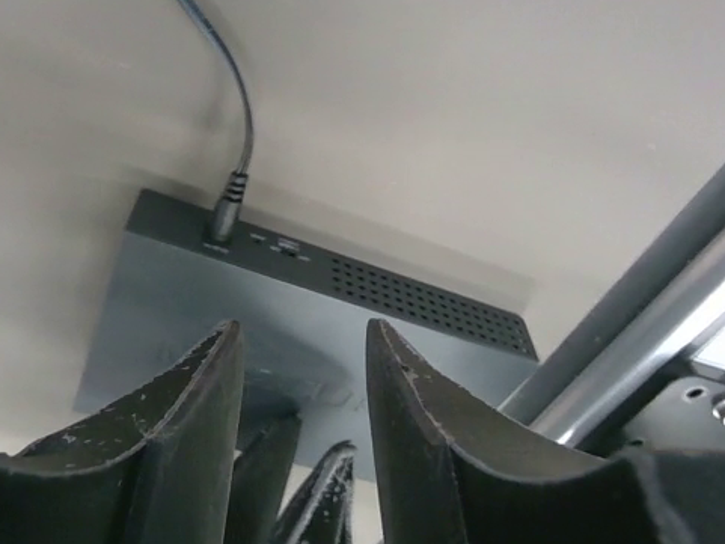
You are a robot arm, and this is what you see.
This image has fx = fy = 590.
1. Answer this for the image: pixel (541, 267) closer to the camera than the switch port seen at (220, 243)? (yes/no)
No.
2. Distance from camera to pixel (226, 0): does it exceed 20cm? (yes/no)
No.
